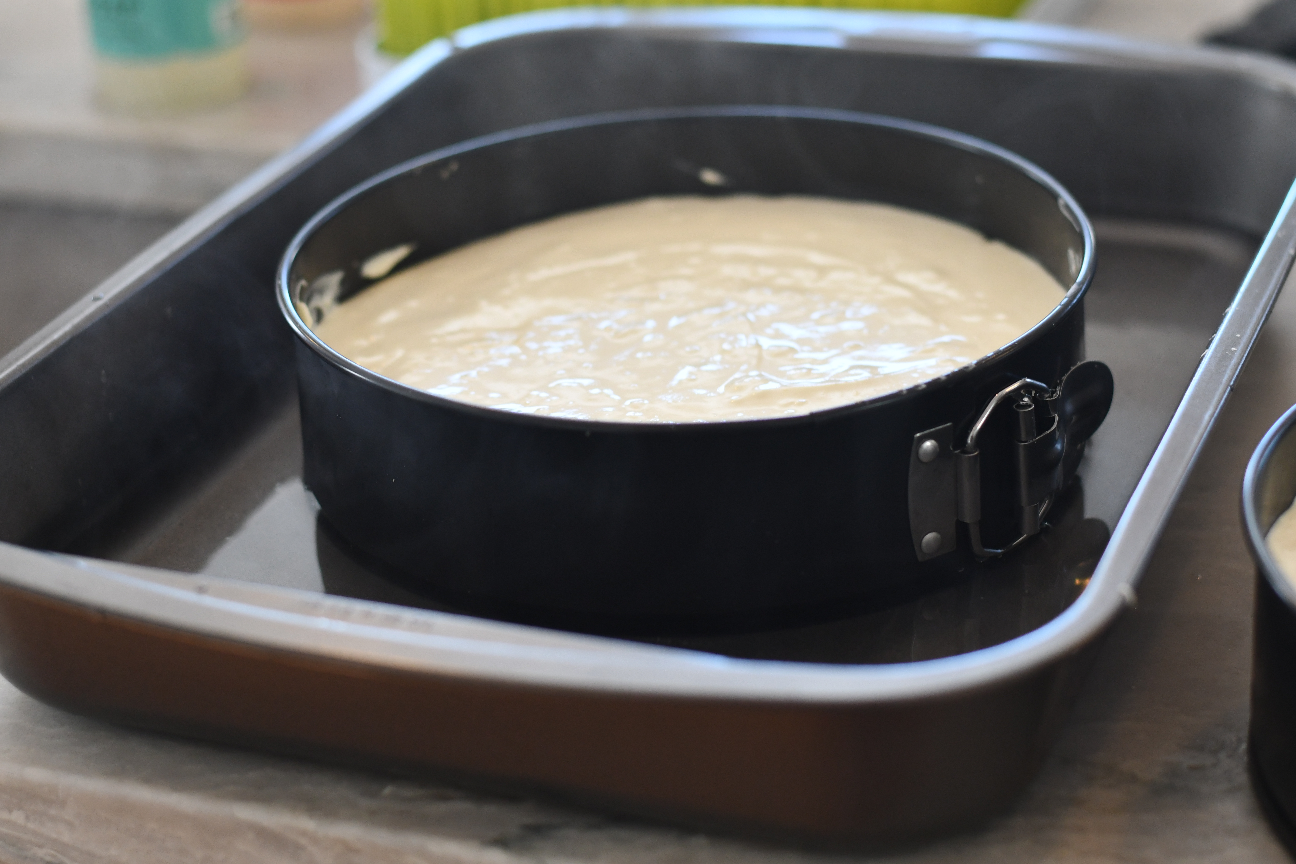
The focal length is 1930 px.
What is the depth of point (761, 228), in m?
0.763
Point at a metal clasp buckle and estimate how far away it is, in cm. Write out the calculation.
Location: (1033, 459)
Edges: (911, 531), (1111, 378)
Apparent size = √((1111 − 911)² + (531 − 378)²) = 252 px
True size ≈ 7.2 cm
Distance = focal length × true size ÷ apparent size = 1930 × 7.2 ÷ 252 = 55.1 cm
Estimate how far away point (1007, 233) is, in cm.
72.3
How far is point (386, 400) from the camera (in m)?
0.547
